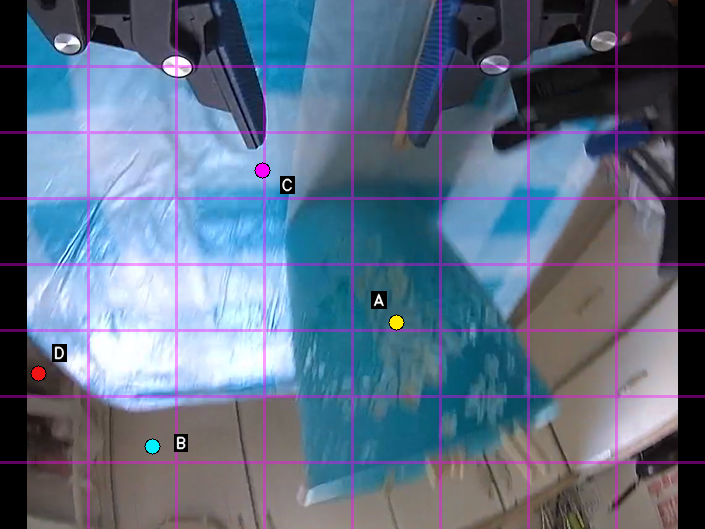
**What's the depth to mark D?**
The distance from the camera to mark D is 25.7 in.

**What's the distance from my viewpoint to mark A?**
The camera depth at mark A is 6.2 in.

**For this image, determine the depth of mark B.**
The estimated depth of mark B from the camera is 31.9 in.

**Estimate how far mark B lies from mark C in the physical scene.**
The Euclidean distance from mark C to mark B measures 37.0 in.

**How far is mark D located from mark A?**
The estimated distance from mark A to mark D is 37.4 in.

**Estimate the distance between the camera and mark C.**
From the lens, mark C is about 7.7 in away.

